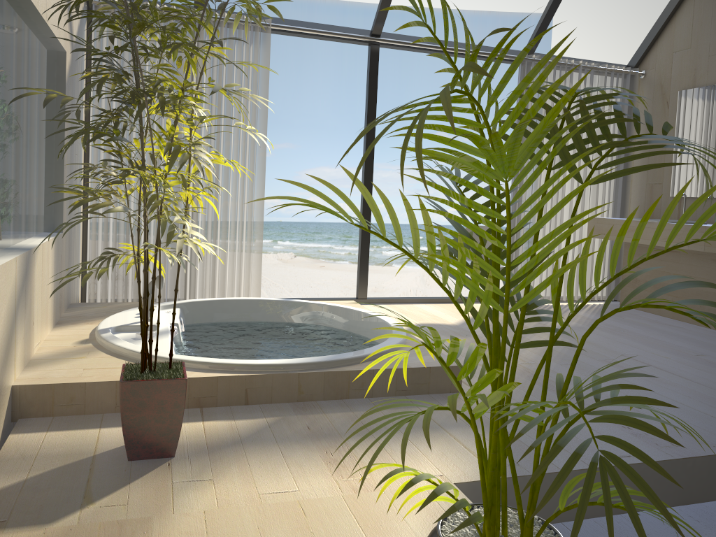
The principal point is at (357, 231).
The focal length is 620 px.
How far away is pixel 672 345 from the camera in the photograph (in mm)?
4006

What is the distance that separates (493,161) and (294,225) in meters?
14.4

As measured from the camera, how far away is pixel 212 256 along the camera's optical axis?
4499 millimetres

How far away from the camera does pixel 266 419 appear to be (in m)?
2.37

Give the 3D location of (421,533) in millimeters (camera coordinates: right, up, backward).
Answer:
(166, -789, -1619)

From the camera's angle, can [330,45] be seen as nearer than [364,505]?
No

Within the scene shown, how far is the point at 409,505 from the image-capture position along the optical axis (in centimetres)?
176

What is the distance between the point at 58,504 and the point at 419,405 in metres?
1.17

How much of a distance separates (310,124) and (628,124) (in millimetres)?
10350

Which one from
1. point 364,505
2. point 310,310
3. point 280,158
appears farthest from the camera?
point 280,158

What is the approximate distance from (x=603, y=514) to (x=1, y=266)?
2.18m

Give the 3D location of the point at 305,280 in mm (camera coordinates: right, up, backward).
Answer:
(-1290, -1223, -15327)

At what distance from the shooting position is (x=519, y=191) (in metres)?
0.90

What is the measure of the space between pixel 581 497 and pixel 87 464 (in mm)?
1621

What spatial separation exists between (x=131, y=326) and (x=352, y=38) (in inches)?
110

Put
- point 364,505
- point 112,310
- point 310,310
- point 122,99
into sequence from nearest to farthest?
1. point 364,505
2. point 122,99
3. point 112,310
4. point 310,310

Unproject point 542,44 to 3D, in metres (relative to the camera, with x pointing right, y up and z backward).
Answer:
(4.56, 4.62, -15.31)

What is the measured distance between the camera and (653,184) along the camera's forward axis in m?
5.35

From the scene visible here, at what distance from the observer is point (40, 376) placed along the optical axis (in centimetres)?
236

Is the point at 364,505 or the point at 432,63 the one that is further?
the point at 432,63

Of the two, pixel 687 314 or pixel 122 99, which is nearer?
pixel 687 314

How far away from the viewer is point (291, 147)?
15.0 m

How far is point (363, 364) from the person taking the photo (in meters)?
2.74
